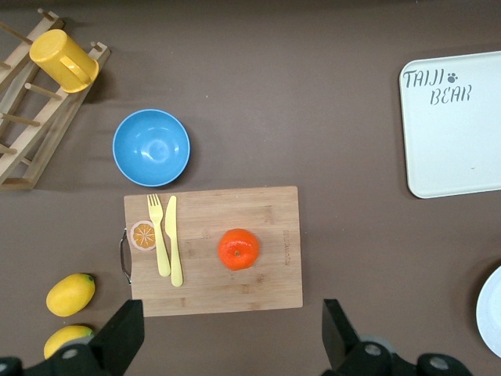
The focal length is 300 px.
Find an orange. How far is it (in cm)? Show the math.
Position in the image: (239, 244)
Opposite edges: (226, 267), (250, 232)
Apparent span = sqrt((250 - 226)**2 + (267 - 232)**2) = 42 px
Real span ~ 7.4 cm
Depth = focal length * real span / apparent span = 300 * 7.4 / 42 = 52.9 cm
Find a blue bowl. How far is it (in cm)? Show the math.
Position in the image: (150, 140)
Opposite edges: (123, 120), (179, 175)
Apparent span = sqrt((179 - 123)**2 + (175 - 120)**2) = 78 px
Real span ~ 13.4 cm
Depth = focal length * real span / apparent span = 300 * 13.4 / 78 = 51.5 cm
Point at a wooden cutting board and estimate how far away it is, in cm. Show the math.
Position in the image: (213, 289)
Opposite edges: (131, 256), (300, 247)
Apparent span = sqrt((300 - 131)**2 + (256 - 247)**2) = 169 px
Real span ~ 32.2 cm
Depth = focal length * real span / apparent span = 300 * 32.2 / 169 = 57.2 cm
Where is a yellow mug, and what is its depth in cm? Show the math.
Position in the image: (55, 51)
Opposite edges: (49, 75), (78, 46)
Apparent span = sqrt((78 - 49)**2 + (75 - 46)**2) = 41 px
Real span ~ 6.5 cm
Depth = focal length * real span / apparent span = 300 * 6.5 / 41 = 47.6 cm
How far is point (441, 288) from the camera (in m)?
0.602
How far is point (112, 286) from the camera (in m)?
0.589
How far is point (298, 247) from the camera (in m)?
0.581
